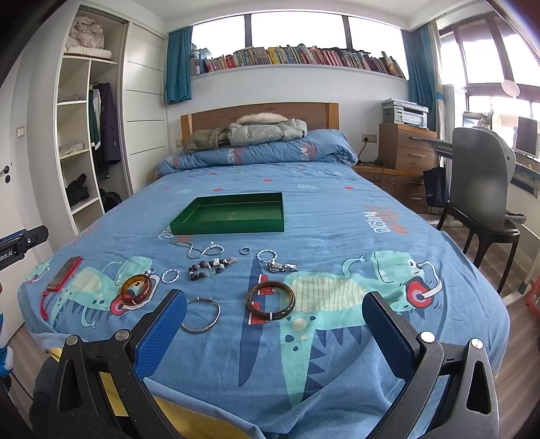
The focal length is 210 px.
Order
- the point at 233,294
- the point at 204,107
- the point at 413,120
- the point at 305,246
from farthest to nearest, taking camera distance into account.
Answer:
the point at 204,107 → the point at 413,120 → the point at 305,246 → the point at 233,294

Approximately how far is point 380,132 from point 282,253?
199.5cm

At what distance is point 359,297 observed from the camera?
299 millimetres

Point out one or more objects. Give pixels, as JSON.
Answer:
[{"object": "silver chain", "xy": [190, 251]}, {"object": "chair", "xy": [482, 189]}, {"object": "beaded bracelet", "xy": [210, 264]}, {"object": "dark brown bangle", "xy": [271, 300]}, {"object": "thin silver bangle", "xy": [201, 314]}, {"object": "red phone", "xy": [64, 273]}]

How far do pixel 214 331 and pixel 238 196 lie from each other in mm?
497

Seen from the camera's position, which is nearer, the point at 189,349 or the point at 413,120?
the point at 189,349

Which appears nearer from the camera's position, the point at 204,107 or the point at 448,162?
the point at 448,162

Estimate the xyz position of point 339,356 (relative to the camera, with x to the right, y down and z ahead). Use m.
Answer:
(0.081, 0.159, 0.220)

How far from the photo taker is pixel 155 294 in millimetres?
328

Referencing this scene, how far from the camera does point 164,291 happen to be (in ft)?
1.10

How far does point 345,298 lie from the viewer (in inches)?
11.82

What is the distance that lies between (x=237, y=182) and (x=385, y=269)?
0.83 m

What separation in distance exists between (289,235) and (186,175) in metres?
1.12

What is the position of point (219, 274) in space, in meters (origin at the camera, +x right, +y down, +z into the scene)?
(-0.103, 0.081, 0.368)

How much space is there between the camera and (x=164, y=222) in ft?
1.95

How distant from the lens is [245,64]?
1.57m

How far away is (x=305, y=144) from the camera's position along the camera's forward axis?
1.45m

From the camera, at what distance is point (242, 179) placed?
1048 mm
